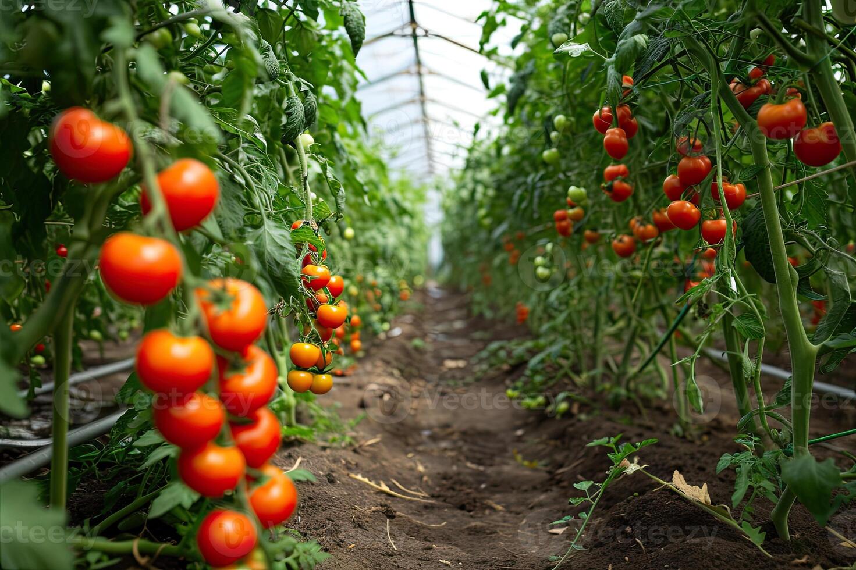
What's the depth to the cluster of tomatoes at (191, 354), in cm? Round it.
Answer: 46
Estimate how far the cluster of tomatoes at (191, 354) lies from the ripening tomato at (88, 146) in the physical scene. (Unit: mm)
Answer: 179
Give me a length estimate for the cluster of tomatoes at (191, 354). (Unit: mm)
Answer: 342
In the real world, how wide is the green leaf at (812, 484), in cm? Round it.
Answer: 5
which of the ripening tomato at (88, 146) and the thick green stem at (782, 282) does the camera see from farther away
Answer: thick green stem
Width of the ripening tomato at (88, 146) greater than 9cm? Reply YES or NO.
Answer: NO.
